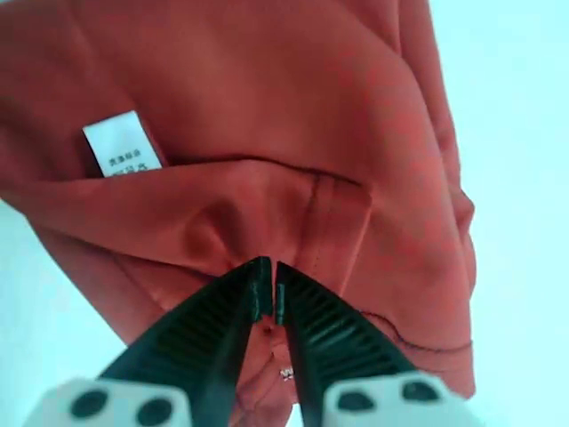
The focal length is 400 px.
**Question:** What's the depth of pixel (124, 369) in this frame, in cm?
**Answer:** 8.3 cm

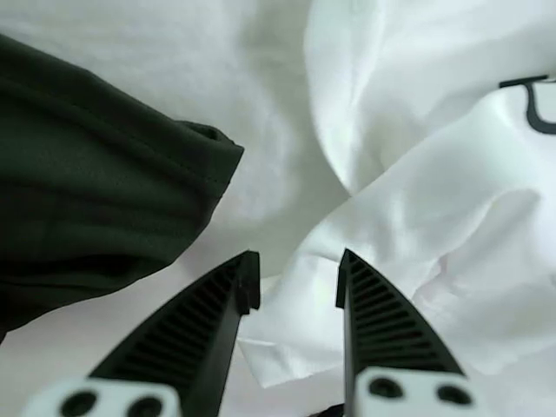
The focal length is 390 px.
**Question:** What's the depth of the dark shirt @ (87, 201) in this frame, in cm?
**Answer:** 12.9 cm

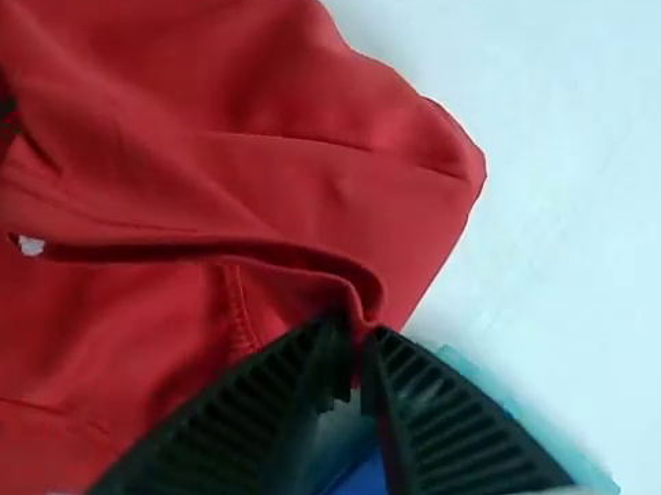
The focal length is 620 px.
**Question:** What's the depth of pixel (593, 223) in this frame, in cm?
**Answer:** 28.4 cm

